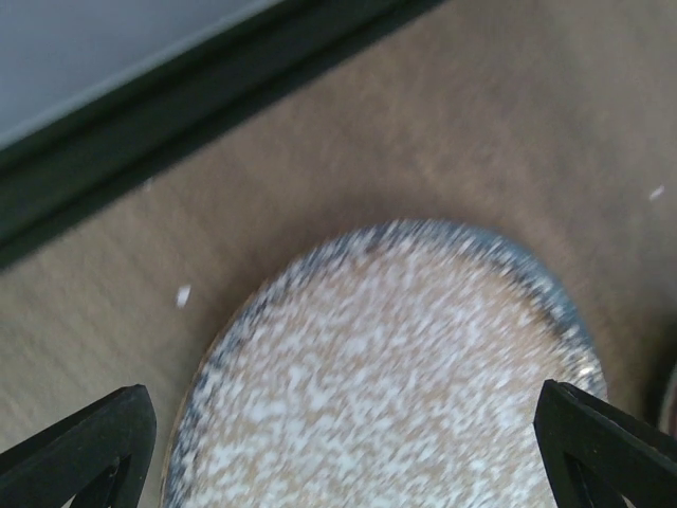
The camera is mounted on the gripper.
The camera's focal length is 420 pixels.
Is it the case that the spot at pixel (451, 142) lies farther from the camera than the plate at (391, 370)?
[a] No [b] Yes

[b] Yes

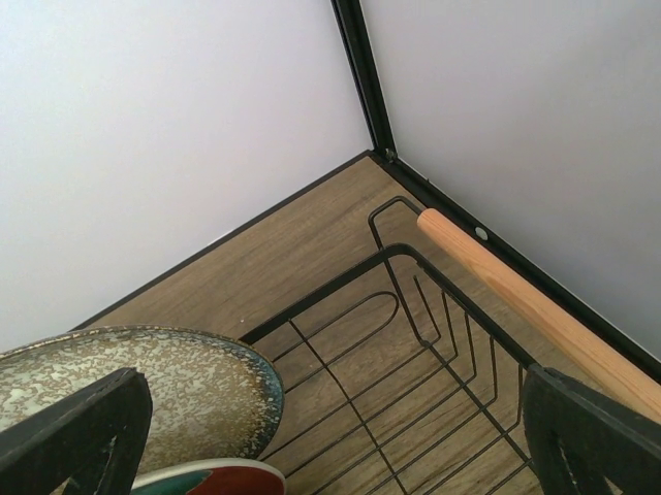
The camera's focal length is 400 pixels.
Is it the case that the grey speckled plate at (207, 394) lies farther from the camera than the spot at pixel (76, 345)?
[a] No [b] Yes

[b] Yes

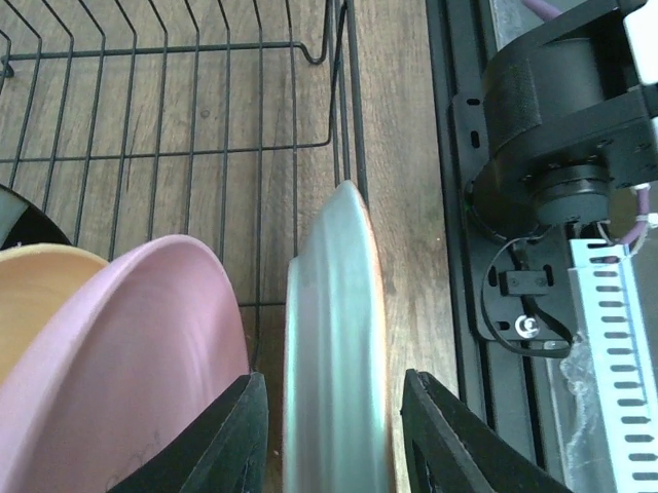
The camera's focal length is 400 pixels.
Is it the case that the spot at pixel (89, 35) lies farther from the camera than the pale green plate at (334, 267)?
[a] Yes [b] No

[a] Yes

